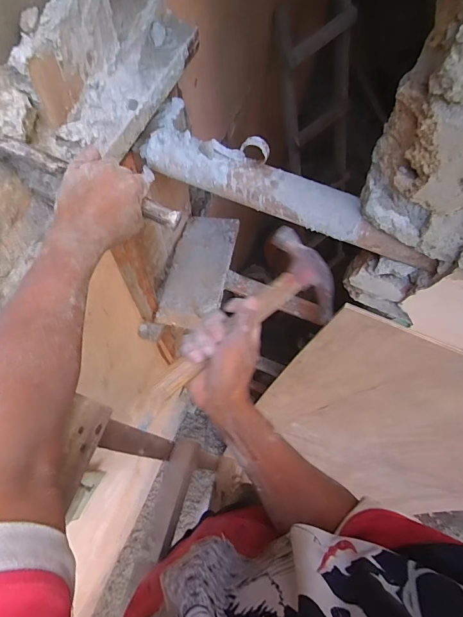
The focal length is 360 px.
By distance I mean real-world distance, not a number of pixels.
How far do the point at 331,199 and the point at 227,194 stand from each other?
0.174 metres

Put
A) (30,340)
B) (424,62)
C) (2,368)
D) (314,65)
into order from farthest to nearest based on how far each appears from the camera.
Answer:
(314,65), (424,62), (30,340), (2,368)

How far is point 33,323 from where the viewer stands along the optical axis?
28.1cm

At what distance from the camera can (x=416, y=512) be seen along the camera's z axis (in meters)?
2.095

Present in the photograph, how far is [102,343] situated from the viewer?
898 millimetres

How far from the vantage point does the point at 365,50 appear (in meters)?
1.672

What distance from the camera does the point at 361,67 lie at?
5.725 feet

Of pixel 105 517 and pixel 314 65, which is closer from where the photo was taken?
pixel 105 517

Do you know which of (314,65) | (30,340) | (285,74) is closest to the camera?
(30,340)

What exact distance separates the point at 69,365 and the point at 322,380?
1.019 m

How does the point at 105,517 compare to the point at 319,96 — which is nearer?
the point at 105,517

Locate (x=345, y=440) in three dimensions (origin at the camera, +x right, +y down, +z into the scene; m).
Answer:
(0.570, 0.657, 1.796)

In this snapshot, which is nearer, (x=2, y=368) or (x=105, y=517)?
(x=2, y=368)

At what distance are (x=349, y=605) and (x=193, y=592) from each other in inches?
4.36

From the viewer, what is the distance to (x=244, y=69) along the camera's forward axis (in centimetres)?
126.8

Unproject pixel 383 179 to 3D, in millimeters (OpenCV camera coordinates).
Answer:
(224, -189, 530)

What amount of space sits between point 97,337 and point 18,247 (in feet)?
1.246

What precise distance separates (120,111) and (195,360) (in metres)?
0.415

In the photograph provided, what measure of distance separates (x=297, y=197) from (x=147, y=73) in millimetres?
321

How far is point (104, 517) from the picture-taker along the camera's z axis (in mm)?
1533

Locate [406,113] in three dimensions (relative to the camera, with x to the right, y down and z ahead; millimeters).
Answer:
(214, -237, 439)

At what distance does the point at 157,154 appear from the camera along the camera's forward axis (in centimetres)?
62.1

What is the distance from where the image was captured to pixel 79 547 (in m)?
1.391
